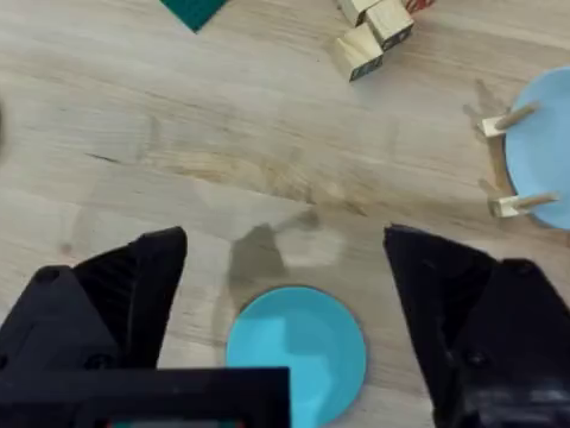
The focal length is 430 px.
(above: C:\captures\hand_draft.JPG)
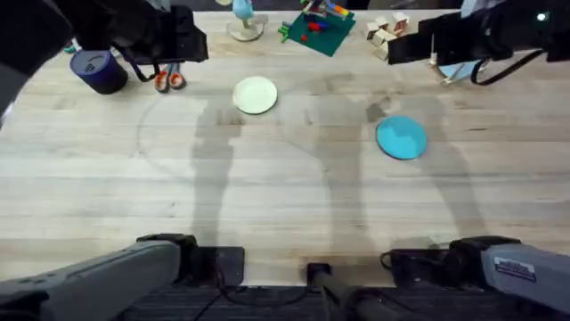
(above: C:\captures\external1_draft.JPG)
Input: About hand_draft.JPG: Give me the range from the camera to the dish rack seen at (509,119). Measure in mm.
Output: About 338 mm.
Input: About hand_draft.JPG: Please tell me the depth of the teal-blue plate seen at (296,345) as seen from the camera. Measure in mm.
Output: About 362 mm.
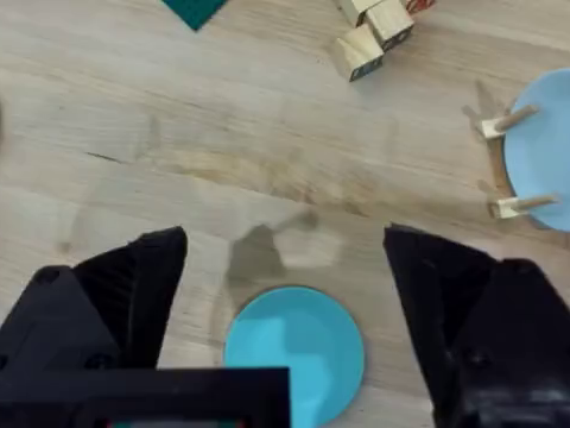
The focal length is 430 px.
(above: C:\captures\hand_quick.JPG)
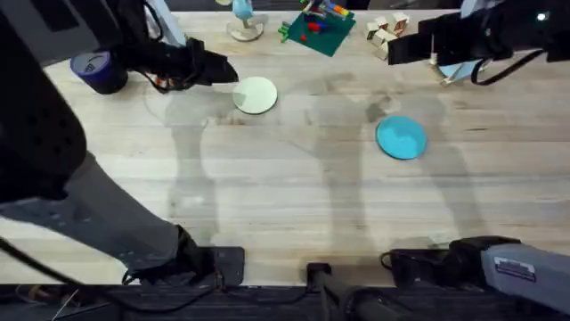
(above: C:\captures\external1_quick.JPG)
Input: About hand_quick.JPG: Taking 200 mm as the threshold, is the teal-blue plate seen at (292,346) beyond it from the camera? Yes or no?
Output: Yes.
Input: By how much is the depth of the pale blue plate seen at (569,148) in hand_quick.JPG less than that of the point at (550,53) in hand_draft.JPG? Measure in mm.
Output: 75 mm.
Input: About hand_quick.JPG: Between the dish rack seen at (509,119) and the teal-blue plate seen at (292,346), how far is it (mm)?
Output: About 250 mm.
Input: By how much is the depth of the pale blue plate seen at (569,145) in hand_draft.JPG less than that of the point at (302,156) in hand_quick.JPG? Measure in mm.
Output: 74 mm.
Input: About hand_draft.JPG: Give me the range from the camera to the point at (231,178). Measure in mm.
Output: About 378 mm.
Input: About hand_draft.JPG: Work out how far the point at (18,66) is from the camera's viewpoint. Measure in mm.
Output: About 389 mm.
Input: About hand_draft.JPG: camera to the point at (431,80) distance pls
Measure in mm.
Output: About 379 mm.
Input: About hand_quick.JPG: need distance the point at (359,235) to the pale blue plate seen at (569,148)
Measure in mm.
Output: About 165 mm.
